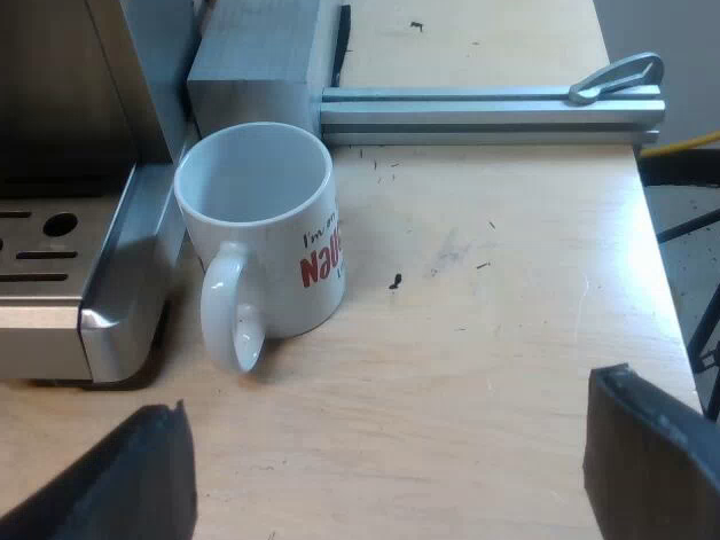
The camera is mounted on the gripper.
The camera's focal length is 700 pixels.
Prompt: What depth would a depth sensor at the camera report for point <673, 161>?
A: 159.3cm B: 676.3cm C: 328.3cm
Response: A

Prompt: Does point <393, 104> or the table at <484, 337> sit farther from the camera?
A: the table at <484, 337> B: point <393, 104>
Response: B

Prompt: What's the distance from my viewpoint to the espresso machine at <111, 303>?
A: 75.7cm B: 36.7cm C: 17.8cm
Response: B

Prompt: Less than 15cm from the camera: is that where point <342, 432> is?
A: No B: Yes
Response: A

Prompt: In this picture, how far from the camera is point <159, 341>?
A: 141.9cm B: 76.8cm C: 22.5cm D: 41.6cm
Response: D

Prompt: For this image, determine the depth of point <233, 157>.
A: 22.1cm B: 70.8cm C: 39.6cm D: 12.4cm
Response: C

